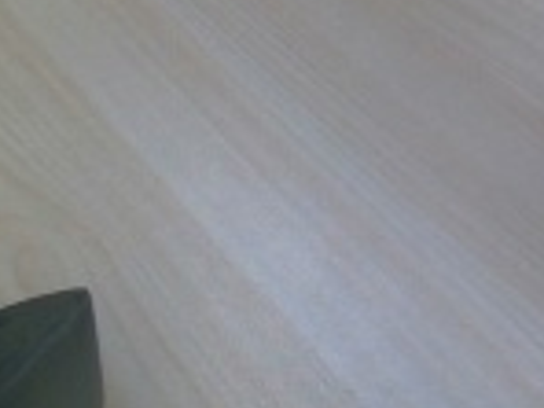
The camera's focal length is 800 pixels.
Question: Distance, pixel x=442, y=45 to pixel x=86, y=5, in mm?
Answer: 105mm.

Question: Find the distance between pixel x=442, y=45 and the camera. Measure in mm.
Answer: 206mm.

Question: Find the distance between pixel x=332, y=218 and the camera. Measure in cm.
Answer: 18cm.

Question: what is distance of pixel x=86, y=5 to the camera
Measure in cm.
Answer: 25cm.

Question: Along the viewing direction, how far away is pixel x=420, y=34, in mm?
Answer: 210mm.

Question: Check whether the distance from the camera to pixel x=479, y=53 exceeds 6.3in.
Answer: Yes.

